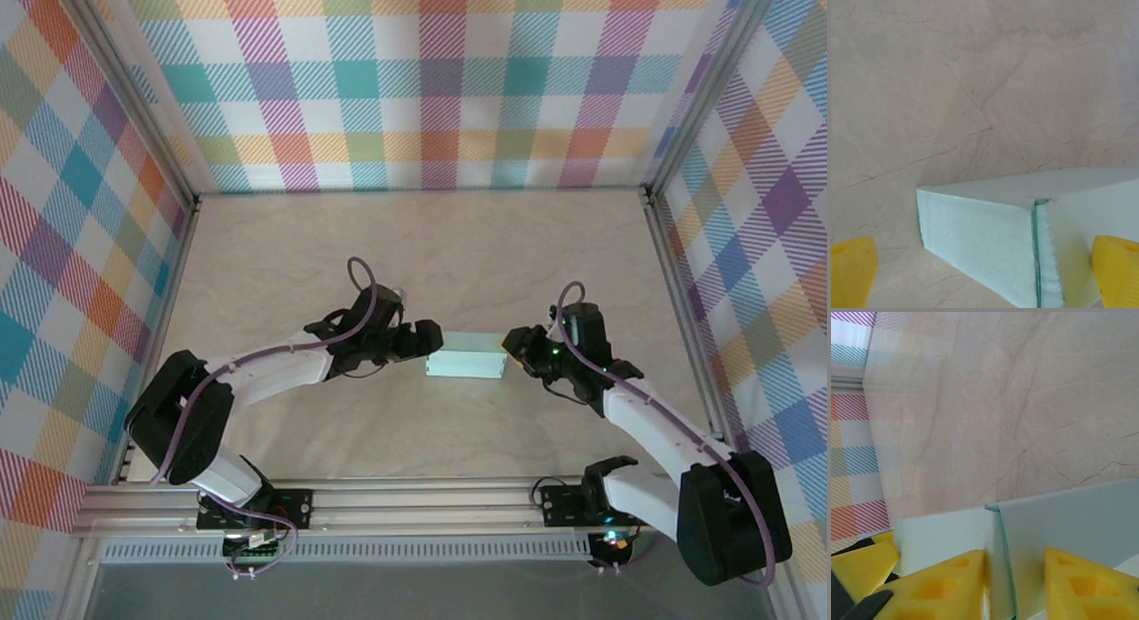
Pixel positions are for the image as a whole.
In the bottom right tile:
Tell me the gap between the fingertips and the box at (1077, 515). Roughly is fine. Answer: 4 cm
